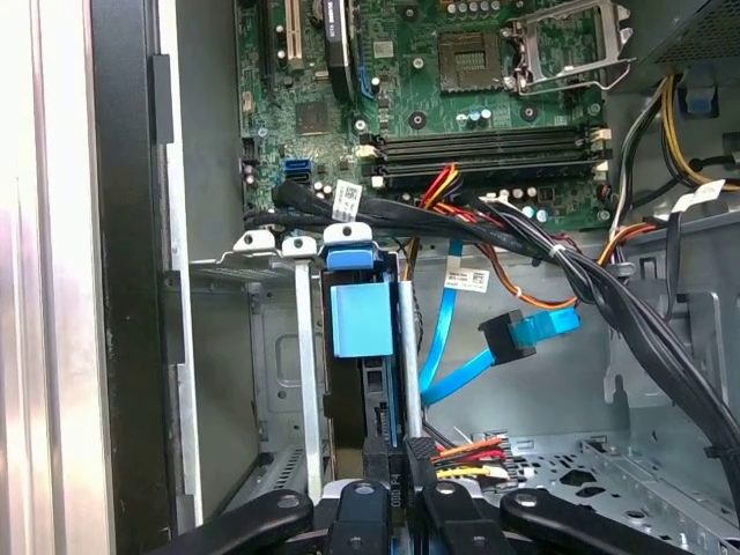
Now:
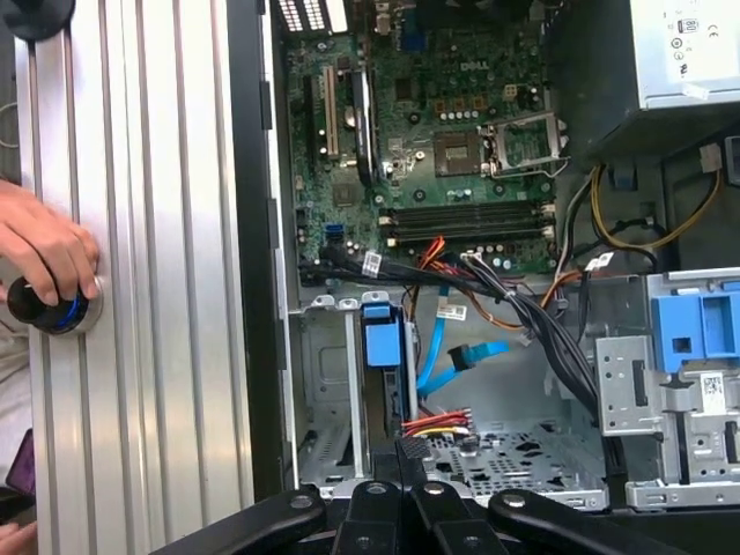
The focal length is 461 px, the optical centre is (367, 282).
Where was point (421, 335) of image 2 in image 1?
[422, 313]
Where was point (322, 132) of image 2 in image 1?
[279, 28]
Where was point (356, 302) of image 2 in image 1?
[314, 243]
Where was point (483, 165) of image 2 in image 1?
[507, 79]
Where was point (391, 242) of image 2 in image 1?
[377, 181]
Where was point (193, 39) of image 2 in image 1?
out of view
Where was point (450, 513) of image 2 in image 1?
on the gripper
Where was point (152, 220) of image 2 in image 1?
[45, 159]
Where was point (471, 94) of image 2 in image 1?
out of view
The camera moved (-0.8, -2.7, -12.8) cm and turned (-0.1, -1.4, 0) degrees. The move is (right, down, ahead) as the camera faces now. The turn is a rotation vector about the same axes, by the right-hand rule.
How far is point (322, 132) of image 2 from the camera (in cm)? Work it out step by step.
Same point in image 1: (279, 28)
Lens distortion: small
Corrected for the turn = (279, 28) rotated by (0.1, 1.4, 0) degrees = (291, 28)
Parallax in y = 28 - 132 = -104 px
Pixels from centre = 28 - 282 = -254 px
Depth = (focal length · move down - pixels from centre · move ahead) / parallax = (461 · (-2.7) - (-254) · (-12.8)) / (-104) = (-1244.7 - 3251.2) / (-104) = -4495.9 / (-104) = 43.2 cm
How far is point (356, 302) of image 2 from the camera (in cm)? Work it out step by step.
Same point in image 1: (314, 243)
Lens distortion: small
Corrected for the turn = (314, 243) rotated by (0.1, 1.4, 0) degrees = (325, 242)
Parallax in y = 242 - 302 = -60 px
Pixels from centre = 242 - 282 = -40 px
Depth = (focal length · move down - pixels from centre · move ahead) / parallax = (461 · (-2.7) - (-40) · (-12.8)) / (-60) = (-1244.7 - 512) / (-60) = -1756.7 / (-60) = 29.3 cm
